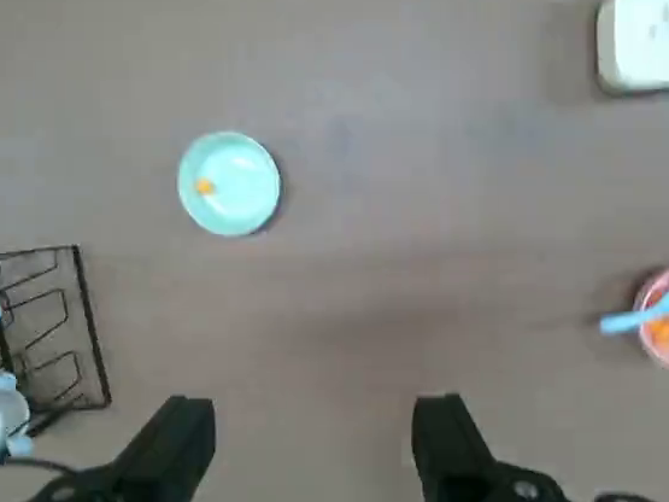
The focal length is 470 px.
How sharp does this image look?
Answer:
The image looks soft and somewhat blurry, with little fine detail.
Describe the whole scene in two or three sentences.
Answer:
A brownish-grey surface is seen from above, with a turquoise dish holding a small orange piece. A black wire rack sits at the left edge, while a white object and a pink container with a blue-handled utensil are partly visible on the right. Two dark gripper fingers reach in from the bottom.
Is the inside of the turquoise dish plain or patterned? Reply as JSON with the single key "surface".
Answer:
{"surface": "plain"}
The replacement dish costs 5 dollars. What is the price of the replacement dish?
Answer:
5 dollars
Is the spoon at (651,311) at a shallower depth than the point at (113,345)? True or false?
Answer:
true
